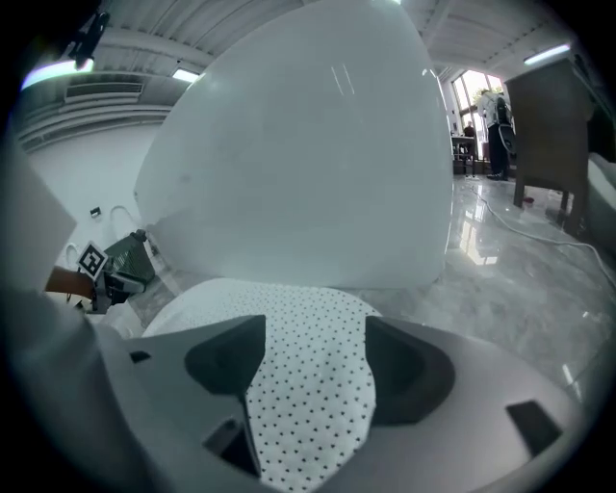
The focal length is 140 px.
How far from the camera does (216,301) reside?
347mm

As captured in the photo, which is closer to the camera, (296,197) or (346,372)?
(346,372)

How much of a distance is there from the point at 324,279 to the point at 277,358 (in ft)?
0.578

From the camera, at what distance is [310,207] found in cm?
25.4

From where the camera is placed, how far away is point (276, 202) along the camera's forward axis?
26.1 cm

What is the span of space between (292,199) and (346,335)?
25.2cm

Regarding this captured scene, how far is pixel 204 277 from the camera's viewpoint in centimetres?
49.1

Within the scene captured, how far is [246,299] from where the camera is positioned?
0.336m

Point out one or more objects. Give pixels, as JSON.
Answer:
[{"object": "window", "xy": [478, 82]}]

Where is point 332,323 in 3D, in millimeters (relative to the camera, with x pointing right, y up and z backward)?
(33, -140, -242)

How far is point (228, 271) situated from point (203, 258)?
0.423 feet

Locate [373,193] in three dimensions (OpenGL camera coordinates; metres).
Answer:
(0.101, 0.087, -0.227)

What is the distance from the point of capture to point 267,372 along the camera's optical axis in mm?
182

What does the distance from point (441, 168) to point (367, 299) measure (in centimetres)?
27.5

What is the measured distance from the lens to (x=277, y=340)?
0.232m

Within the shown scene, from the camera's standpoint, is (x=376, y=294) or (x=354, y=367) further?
(x=376, y=294)

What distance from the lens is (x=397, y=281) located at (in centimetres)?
27.0
